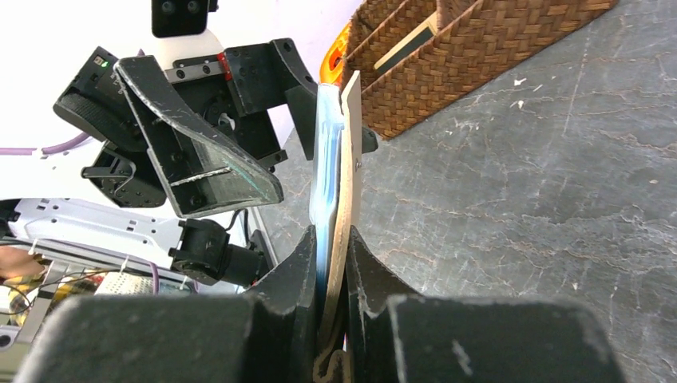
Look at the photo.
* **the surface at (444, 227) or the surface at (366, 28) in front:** the surface at (444, 227)
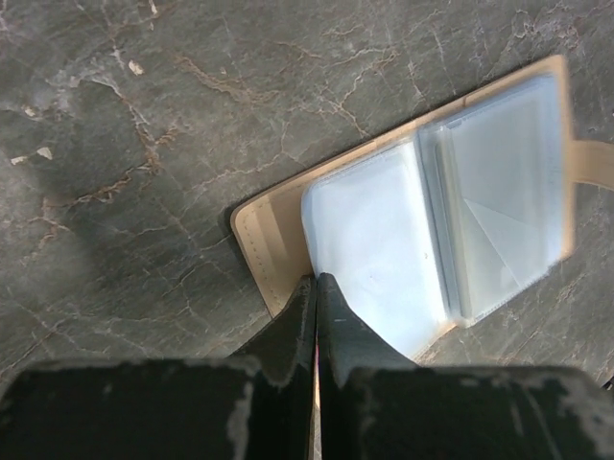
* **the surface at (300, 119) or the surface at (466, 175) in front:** the surface at (300, 119)
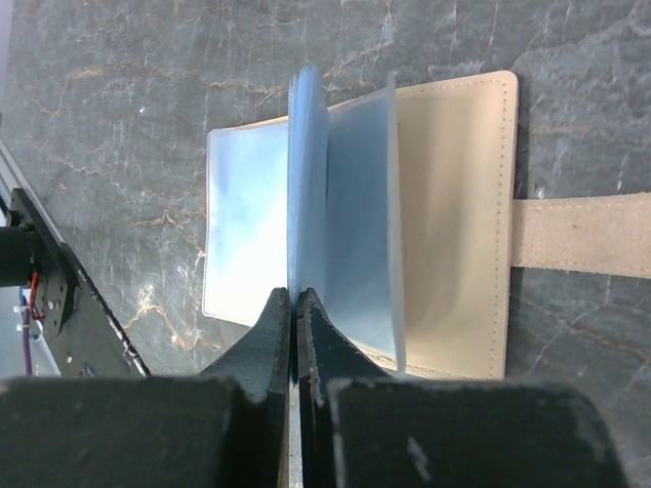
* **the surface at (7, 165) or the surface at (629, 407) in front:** the surface at (629, 407)
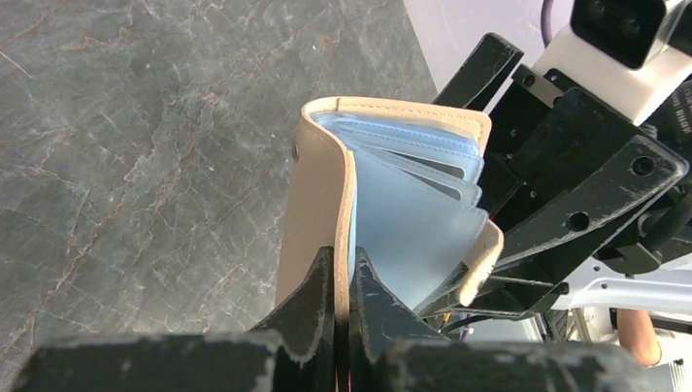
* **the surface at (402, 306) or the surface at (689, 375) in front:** the surface at (402, 306)
